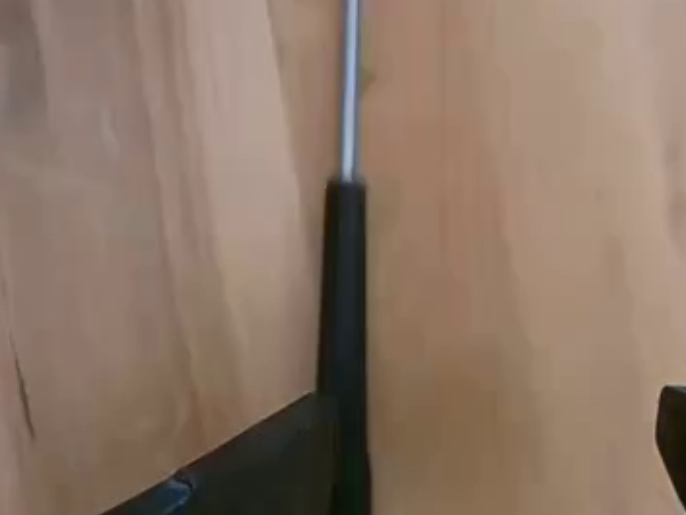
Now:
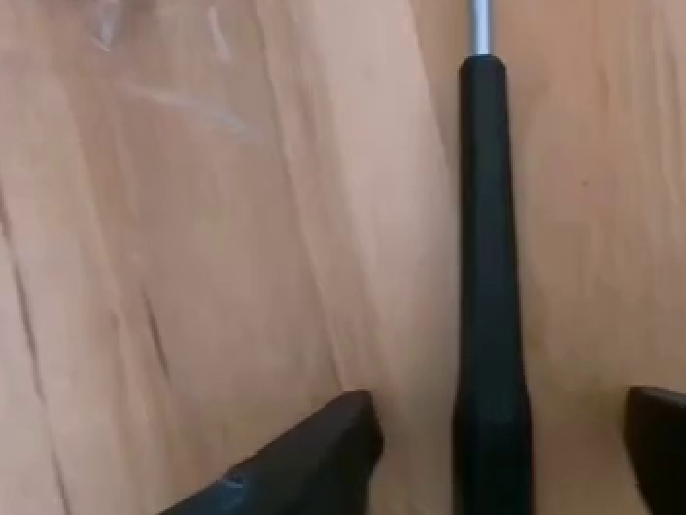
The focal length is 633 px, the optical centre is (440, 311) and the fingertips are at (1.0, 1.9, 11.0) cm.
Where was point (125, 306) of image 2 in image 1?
out of view
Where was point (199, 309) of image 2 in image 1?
[71, 381]
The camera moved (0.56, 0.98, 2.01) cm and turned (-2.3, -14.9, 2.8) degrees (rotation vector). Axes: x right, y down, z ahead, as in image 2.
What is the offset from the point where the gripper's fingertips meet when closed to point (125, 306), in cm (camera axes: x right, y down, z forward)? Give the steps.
Same point in image 1: out of view, so can't triangulate
Depth ~ 10.1 cm
Right of the camera = (x - centre x) * depth / focal length = (125 - 440) * 10.1 / 633 = -5.0 cm
Down from the camera = (y - centre y) * depth / focal length = (306 - 311) * 10.1 / 633 = -0.1 cm
Offset = (right, down, depth) - fingertips = (-5.0, -0.1, 10.1) - (1.0, 1.9, 11.0) = (-6.0, -2.0, -0.9) cm
Between the fingers? no
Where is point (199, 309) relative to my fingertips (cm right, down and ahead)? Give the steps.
Same point in image 1: (71, 381)
Lens distortion: small
Corrected for the turn = (71, 381) rotated by (2.3, 14.9, -2.8) degrees = (270, 362)
Parallax in x = 270 - 199 = 71 px
Pixels from centre = 270 - 440 = -170 px
Depth = (focal length * move right - pixels from centre * move ahead) / parallax = (633 * 0.56 - (-170) * 2.01) / 71 = (354.48 - (-341.7)) / 71 = 696.18 / 71 = 9.8 cm
Right of the camera = (x - centre x) * depth / focal length = (199 - 440) * 9.8 / 633 = -3.7 cm
Down from the camera = (y - centre y) * depth / focal length = (309 - 311) * 9.8 / 633 = 0.0 cm
Offset = (right, down, depth) - fingertips = (-3.7, 0.0, 9.8) - (1.0, 1.9, 11.0) = (-4.7, -1.9, -1.2) cm
Between the fingers? no
